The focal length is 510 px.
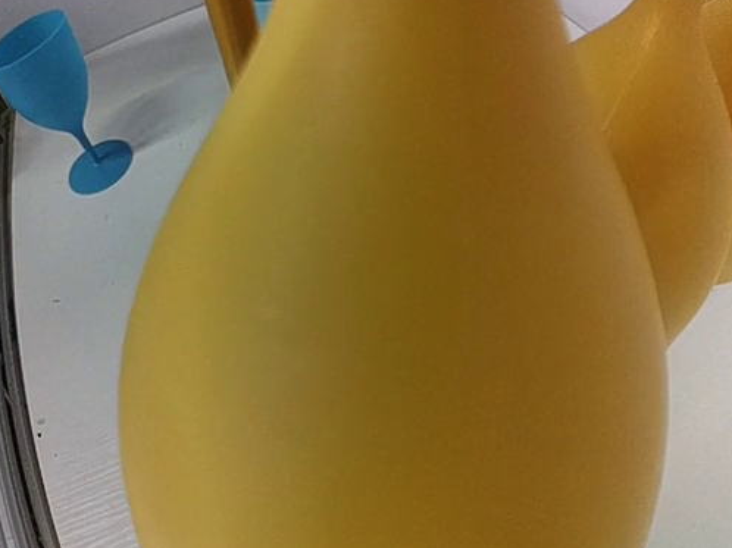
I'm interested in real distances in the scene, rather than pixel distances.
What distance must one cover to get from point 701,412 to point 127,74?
690 mm

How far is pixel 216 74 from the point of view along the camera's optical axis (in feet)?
1.735

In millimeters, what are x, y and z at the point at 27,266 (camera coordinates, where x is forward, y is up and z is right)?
(405, 5, -320)

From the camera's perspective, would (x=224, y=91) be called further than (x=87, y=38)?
No

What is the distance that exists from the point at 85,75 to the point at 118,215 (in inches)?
5.20

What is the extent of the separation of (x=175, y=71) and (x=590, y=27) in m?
0.525

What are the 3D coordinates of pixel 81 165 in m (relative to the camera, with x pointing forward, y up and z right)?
(0.465, 0.112, -0.298)

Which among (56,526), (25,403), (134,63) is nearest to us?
(56,526)

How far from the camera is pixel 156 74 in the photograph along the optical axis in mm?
540

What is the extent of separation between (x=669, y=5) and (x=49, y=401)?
0.431 metres

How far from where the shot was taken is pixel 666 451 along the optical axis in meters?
0.294

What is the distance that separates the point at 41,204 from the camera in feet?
1.454

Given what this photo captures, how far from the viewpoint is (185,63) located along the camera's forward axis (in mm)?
546

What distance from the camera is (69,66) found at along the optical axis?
1.140ft

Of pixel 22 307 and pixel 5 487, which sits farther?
pixel 22 307

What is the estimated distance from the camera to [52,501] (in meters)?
0.297

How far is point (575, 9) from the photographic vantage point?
56.7cm
